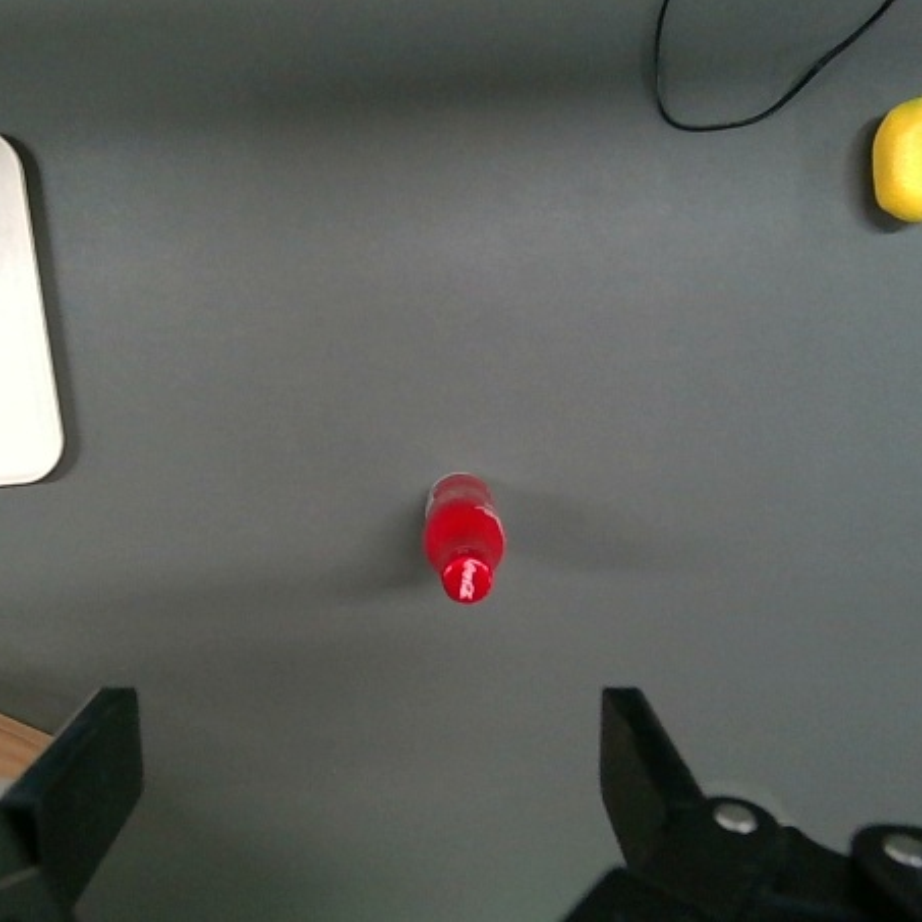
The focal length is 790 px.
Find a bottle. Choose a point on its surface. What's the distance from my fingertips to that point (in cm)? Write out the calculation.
Where the fingertips would meet: pixel (362, 703), depth ≈ 15.5 cm
Bottle: pixel (463, 524), depth ≈ 48.1 cm
Ahead = object depth − fingertip depth = 48.1 − 15.5 = 32.6 cm
Right of the fingertips ≈ 4.1 cm
Down from the fingertips ≈ 0.2 cm
Distance = √(ahead² + right² + down²) = √(32.6² + 4.1² + 0.2²) = 32.9 cm
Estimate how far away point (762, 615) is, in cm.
61.4
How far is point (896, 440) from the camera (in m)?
0.593
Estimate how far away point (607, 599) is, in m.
0.615
